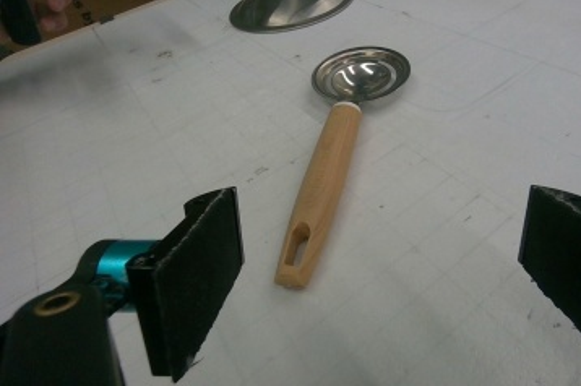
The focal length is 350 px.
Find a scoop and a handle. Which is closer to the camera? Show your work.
Scoop: at (364, 72), depth ≈ 27.4 cm
Handle: at (314, 211), depth ≈ 17.7 cm
Depths: 17.7 < 27.4
Answer: handle
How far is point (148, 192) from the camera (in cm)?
22.9
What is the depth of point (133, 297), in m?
0.063
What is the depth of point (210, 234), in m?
0.083
